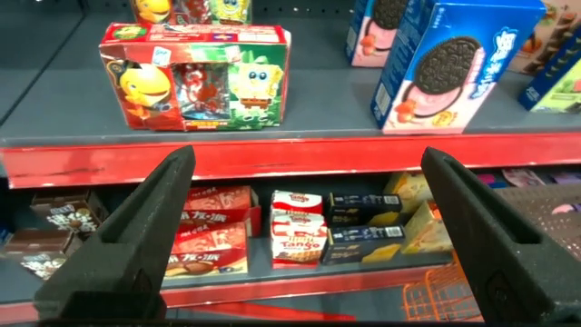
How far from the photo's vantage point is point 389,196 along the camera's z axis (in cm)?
67.6

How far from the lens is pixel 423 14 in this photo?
25.1 cm

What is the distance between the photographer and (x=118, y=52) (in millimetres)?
237

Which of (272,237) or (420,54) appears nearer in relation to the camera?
(420,54)

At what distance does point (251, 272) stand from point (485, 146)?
49.0cm

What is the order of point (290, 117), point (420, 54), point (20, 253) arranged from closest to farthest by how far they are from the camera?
point (420, 54) < point (290, 117) < point (20, 253)

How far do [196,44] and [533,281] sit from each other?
252mm

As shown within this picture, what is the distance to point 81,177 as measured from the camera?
0.996 feet

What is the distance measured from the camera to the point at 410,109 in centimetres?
31.4

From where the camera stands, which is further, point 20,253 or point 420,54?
point 20,253

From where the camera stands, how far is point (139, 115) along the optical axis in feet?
0.934

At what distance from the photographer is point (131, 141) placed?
29.8 centimetres

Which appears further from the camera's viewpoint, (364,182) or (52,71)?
(364,182)

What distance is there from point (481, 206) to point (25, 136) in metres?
0.371

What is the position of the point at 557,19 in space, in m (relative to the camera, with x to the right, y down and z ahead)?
(0.364, -0.193, 0.401)

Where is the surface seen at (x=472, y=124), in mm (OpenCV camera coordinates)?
(227, -46, 366)

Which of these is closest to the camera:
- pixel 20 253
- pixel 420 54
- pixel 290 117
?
pixel 420 54

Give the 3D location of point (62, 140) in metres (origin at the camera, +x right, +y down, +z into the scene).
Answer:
(-0.223, -0.021, 0.290)

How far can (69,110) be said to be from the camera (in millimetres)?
317

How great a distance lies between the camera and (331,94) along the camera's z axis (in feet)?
1.255

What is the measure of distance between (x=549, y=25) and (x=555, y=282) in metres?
0.505

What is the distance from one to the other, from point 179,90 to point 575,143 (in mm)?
493

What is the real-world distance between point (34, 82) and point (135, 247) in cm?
39.6
